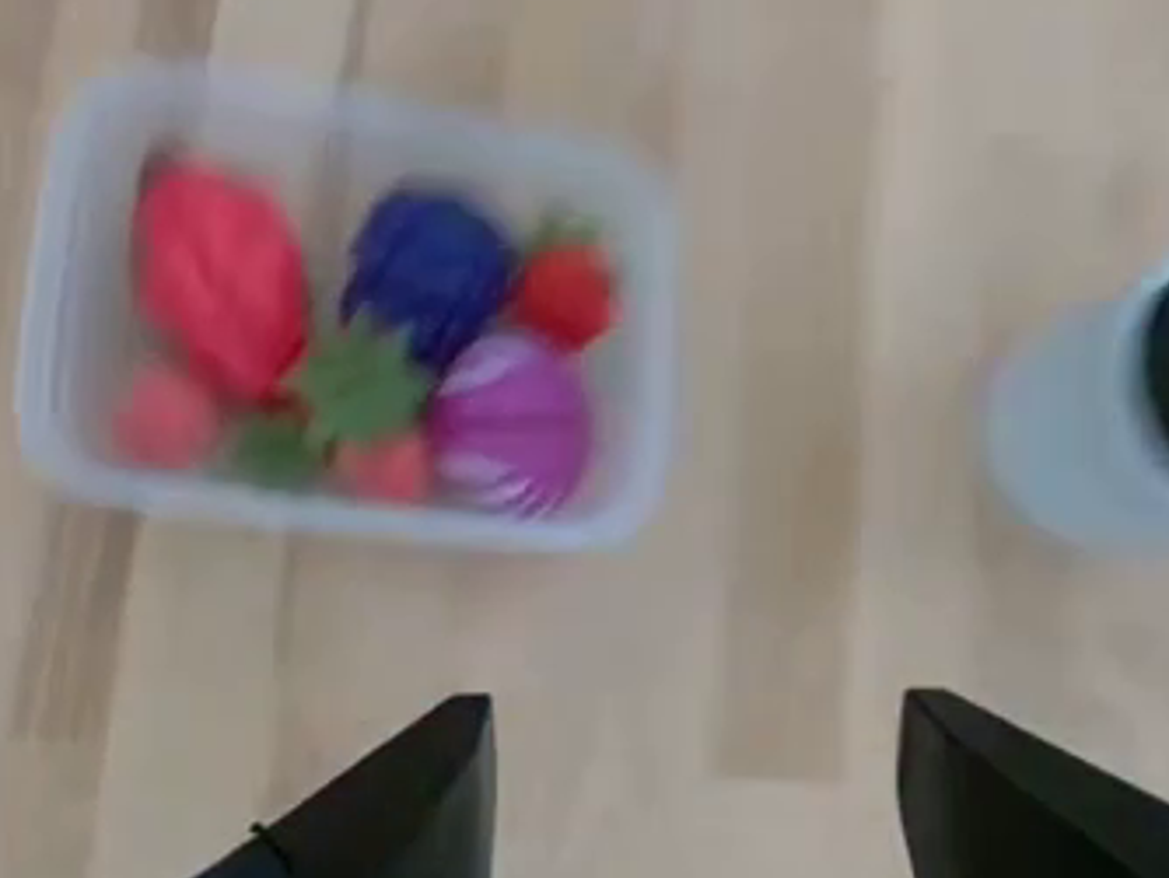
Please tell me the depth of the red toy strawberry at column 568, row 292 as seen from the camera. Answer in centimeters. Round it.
32
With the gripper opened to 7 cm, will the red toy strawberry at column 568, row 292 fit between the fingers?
Yep.
